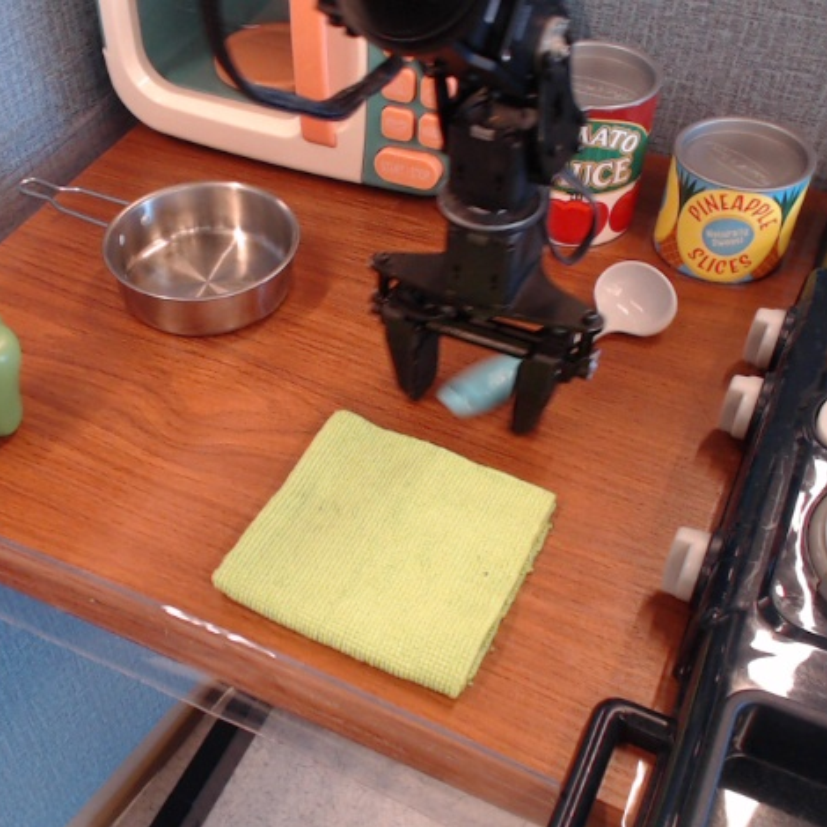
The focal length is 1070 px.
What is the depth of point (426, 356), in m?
0.489
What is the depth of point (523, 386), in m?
0.453
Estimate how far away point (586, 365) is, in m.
0.441
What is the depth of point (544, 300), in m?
0.440
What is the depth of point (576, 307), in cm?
43.7
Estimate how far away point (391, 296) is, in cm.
47.4
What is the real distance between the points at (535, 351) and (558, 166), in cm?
7.7
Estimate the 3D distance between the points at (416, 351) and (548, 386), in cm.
6.2
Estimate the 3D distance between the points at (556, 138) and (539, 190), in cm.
3.0
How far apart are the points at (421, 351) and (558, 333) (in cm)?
6.6
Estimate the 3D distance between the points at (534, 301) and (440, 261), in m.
0.047
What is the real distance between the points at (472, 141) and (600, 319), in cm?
9.2
